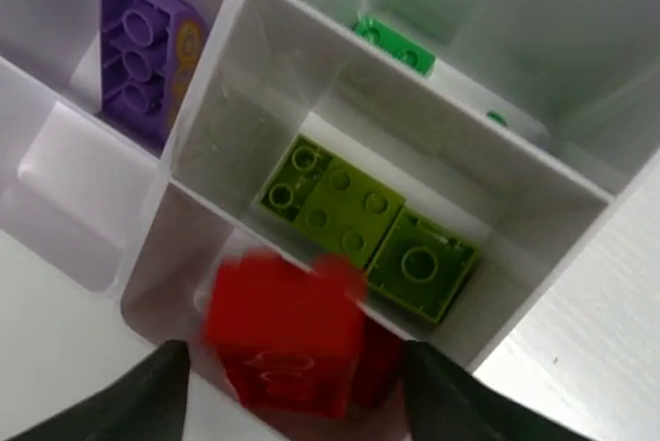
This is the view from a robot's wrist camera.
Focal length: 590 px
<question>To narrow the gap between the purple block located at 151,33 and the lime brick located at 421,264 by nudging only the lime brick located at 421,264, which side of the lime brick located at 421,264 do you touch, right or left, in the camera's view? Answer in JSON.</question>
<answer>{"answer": "right"}</answer>
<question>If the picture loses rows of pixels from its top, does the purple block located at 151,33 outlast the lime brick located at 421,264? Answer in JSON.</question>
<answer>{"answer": "no"}</answer>
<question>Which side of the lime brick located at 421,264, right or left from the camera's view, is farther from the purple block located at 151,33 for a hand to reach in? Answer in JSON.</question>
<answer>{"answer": "right"}</answer>
